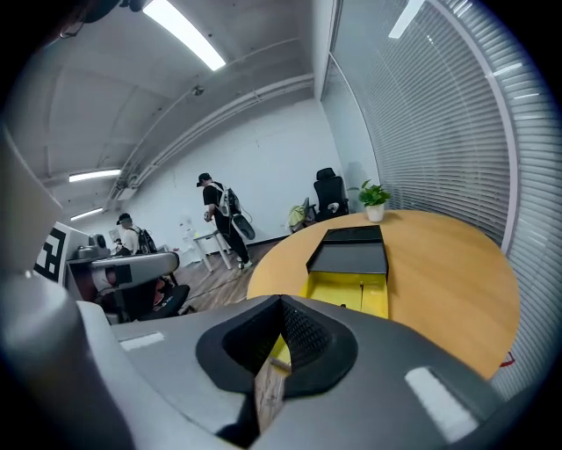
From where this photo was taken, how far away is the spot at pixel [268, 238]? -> About 2.985 m.
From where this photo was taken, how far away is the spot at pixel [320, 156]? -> About 2.263 m.
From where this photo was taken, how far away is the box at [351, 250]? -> About 0.391 m.
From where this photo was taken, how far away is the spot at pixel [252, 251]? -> About 2.810 m.
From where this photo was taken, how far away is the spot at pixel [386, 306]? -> About 0.202 m.
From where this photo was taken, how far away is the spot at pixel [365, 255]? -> About 0.344 m.
